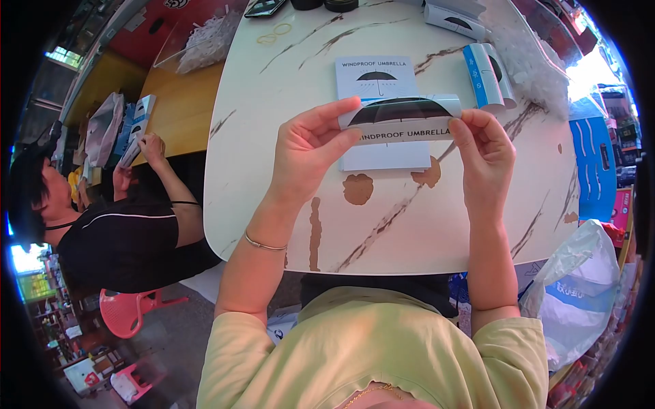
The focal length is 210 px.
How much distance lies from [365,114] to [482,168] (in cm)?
12.2

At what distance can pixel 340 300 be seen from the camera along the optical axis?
0.36 meters

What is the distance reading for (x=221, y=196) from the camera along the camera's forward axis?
306 millimetres

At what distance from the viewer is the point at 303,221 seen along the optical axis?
0.29m

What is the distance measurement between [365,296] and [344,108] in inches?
12.08

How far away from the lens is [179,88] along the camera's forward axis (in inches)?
20.27

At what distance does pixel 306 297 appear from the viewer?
1.518ft

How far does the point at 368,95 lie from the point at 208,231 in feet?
1.10

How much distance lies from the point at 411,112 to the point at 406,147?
97 millimetres

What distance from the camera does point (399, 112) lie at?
0.567 ft

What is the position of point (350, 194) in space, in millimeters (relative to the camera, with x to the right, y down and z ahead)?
(27, -16, 281)

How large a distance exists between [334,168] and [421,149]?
123mm

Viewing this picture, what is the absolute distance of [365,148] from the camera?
265 mm

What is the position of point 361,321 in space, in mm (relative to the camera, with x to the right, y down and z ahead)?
(38, 142, 228)

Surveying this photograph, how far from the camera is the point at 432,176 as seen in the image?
26.7 centimetres

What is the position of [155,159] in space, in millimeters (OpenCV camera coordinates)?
(-491, -131, 427)

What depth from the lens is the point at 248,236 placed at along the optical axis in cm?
23.6
